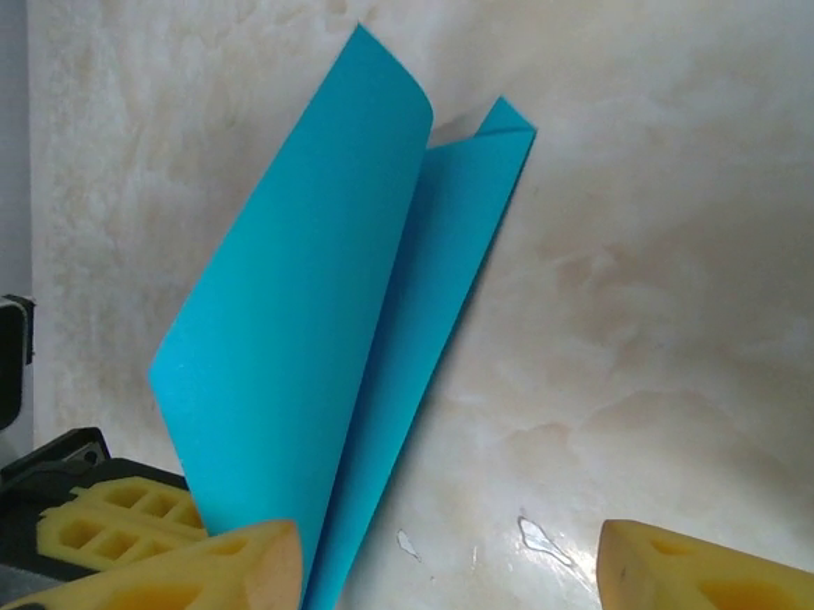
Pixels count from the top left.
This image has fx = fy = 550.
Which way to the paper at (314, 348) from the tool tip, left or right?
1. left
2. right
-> 1
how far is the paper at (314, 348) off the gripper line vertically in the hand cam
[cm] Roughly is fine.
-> up by 1cm
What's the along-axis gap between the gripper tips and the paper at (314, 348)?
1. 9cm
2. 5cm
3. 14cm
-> 2
